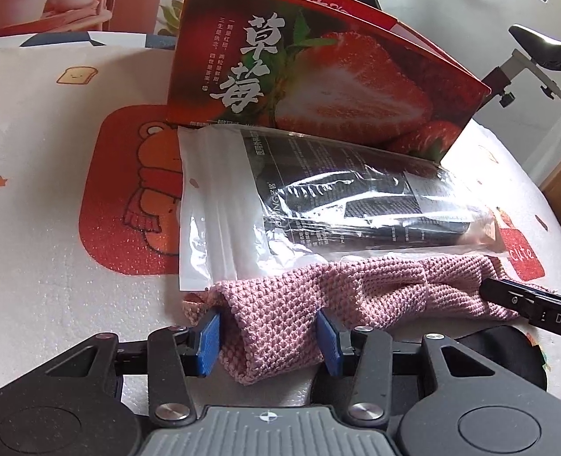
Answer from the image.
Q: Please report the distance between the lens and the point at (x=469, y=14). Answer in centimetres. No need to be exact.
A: 87 cm
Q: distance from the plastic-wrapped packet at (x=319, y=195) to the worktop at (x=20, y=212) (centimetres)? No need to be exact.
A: 21 cm
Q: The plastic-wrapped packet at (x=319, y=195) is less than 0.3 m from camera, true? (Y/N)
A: Y
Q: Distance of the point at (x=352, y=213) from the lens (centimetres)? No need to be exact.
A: 22 cm
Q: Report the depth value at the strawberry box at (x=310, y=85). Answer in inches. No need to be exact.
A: 10 in
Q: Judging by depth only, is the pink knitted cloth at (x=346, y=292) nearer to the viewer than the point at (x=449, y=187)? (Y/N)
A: Y
